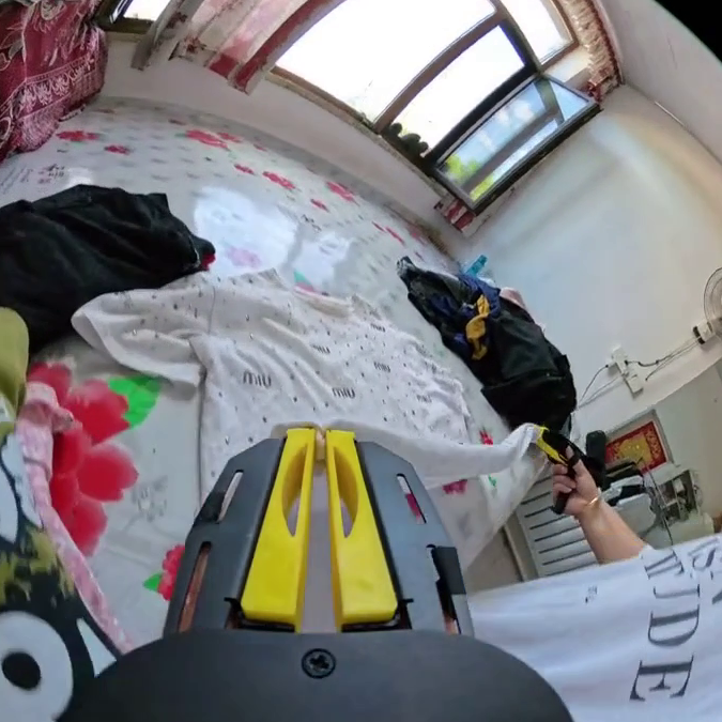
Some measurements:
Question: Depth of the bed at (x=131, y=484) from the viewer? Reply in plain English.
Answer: The distance between the lens and the bed at (x=131, y=484) is 25.9 centimetres.

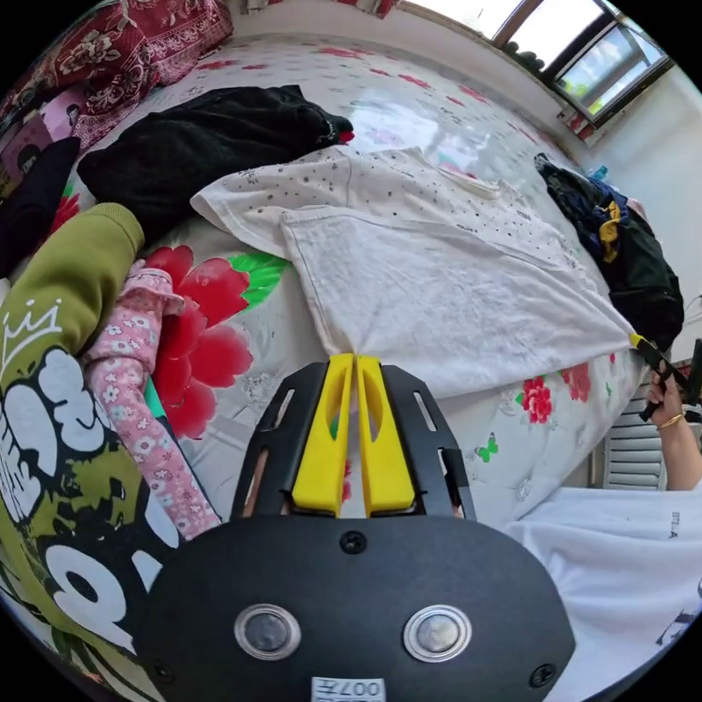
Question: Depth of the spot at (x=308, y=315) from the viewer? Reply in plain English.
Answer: The distance between the lens and the spot at (x=308, y=315) is 28.3 centimetres.

